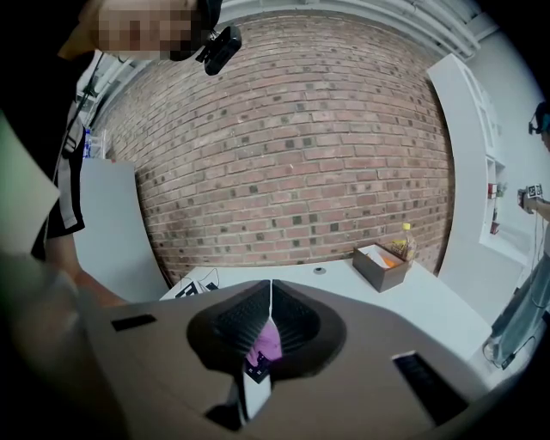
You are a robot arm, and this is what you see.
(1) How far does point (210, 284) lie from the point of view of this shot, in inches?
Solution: 19.8 inches
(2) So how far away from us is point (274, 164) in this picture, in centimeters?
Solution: 55.6 centimeters
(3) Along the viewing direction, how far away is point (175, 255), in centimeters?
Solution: 72.0 centimeters
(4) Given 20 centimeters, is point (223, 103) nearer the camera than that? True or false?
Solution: false
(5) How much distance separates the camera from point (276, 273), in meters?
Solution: 0.588 meters
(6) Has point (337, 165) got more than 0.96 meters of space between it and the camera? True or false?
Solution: false
